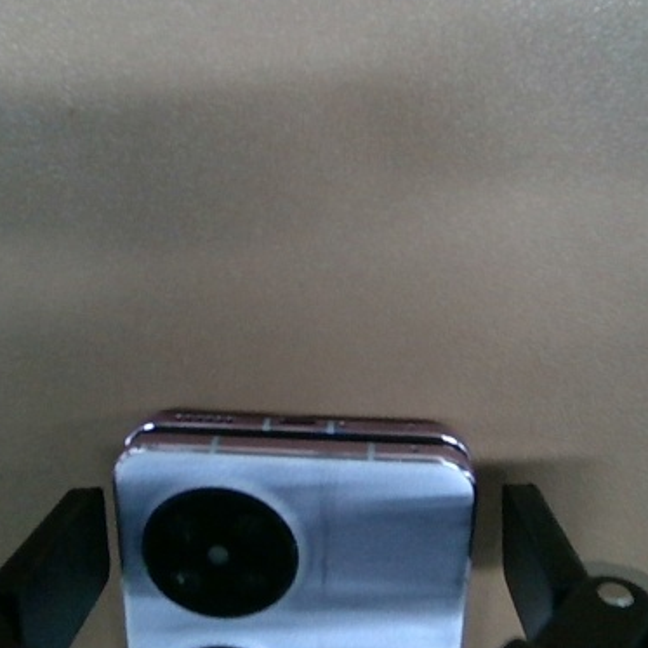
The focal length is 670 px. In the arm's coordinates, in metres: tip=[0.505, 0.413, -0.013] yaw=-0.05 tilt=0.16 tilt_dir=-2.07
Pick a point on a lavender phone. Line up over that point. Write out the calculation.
Lavender phone: pixel (296, 565)
Where the gripper would land: (305, 497)
Gap right in the image ≈ 0.002 m
Gap up in the image ≈ 0.006 m (as if seen from straight overhead; perspective puts the point's pixel below the landing spot)
Image right, in the arm's axes = (cos(yaw), sin(yaw)) = (cos(-0.05), sin(-0.05)) = (0.999, -0.050)
Image up, in the arm's axes = (-sin(yaw), cos(yaw)) = (0.050, 0.999)
Move = gap right × image right + gap up × image up = 0.002 × (0.999, -0.050) + 0.006 × (0.050, 0.999) = (0.002, 0.006) m
Target = tip + move = (0.505, 0.413) + (0.002, 0.006) = (0.507, 0.419) m
Length of the move = √(0.002² + 0.006²) = 0.006 m
Lined up already (within 0.02 m)? 0.006 < 0.02, so yes
